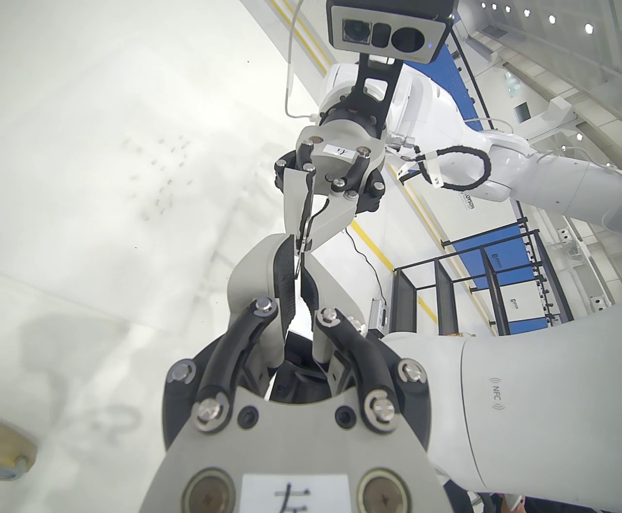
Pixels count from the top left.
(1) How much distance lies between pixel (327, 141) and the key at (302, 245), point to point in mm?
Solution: 96
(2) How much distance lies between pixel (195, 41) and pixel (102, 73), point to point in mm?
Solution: 180
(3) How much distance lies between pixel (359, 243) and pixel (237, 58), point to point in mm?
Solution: 1742
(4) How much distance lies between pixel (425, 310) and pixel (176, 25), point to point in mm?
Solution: 3062
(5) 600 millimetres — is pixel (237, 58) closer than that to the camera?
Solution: yes
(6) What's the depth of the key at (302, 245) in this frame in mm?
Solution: 147
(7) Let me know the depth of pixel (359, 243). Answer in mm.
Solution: 2011
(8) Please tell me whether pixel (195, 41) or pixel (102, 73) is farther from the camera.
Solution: pixel (195, 41)
